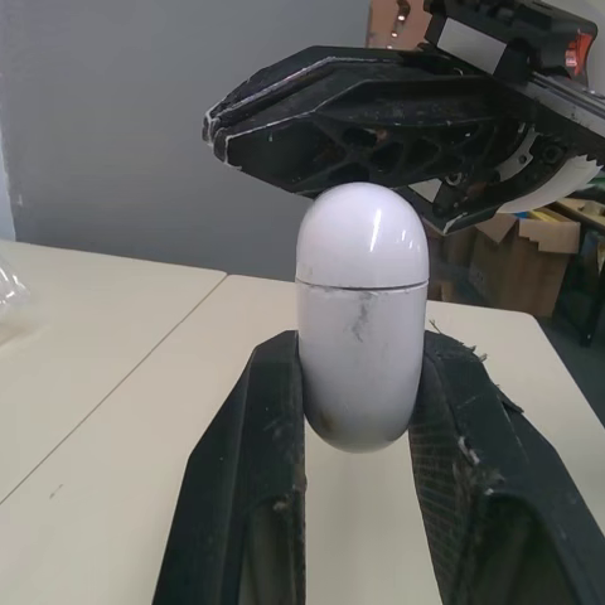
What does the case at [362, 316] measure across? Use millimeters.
21 mm.

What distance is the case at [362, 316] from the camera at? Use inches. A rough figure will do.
3 in.

